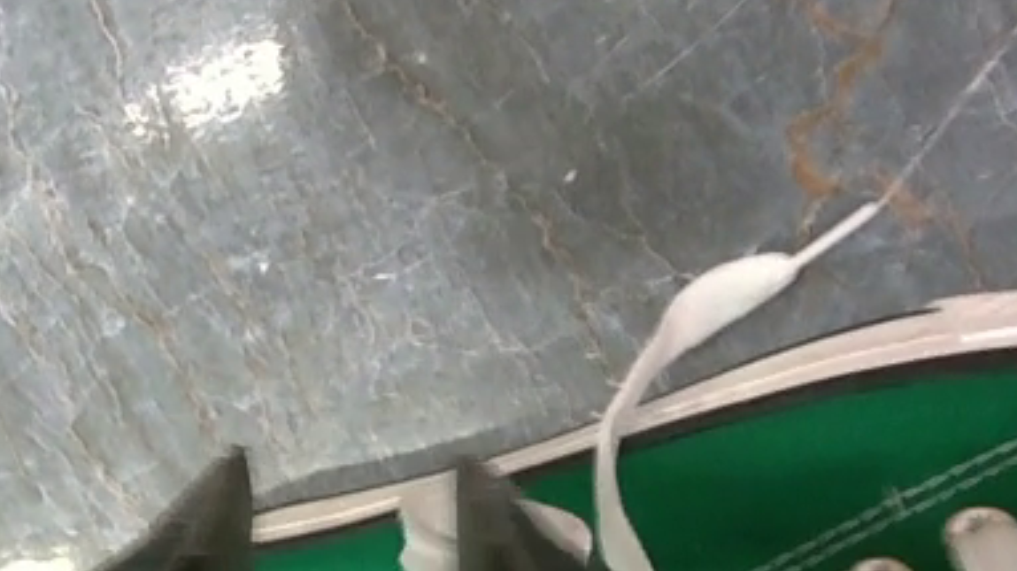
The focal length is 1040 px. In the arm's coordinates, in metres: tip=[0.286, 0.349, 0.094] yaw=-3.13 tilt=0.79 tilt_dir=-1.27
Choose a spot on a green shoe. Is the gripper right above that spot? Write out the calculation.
Green shoe: pixel (898, 450)
Where the gripper would land: (460, 392)
Gap right in the image ≈ 0.081 m
Gap up in the image ≈ -0.002 m
Image right, in the arm's axes = (cos(yaw), sin(yaw)) = (cos(-3.13), sin(-3.13)) = (-1.000, -0.012)
Image up, in the arm's axes = (-sin(yaw), cos(yaw)) = (0.012, -1.000)
Move = gap right * image right + gap up * image up = 0.081 * (-1.000, -0.012) + (-0.002) * (0.012, -1.000) = (-0.081, 0.001) m
Goal = tip + move = (0.286, 0.349) + (-0.081, 0.001) = (0.205, 0.350) m
Length of the move = sqrt((-0.081)^2 + 0.001^2) = 0.081 m
Lined up (within 0.02 m)? 0.081 >= 0.02, so no
